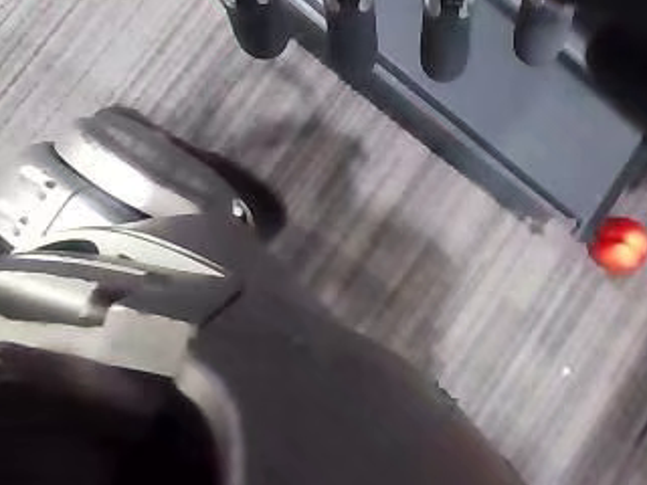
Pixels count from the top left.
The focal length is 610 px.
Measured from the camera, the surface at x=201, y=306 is 15 cm away.
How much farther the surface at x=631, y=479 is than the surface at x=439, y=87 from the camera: 20 cm.
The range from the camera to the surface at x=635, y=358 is 62 cm.
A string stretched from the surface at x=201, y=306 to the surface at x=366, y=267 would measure 43 cm.
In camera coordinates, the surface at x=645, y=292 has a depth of 62 cm.
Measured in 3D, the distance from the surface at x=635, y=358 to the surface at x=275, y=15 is 60 cm.
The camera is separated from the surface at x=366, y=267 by 58 cm.
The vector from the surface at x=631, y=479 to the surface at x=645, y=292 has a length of 20 cm.
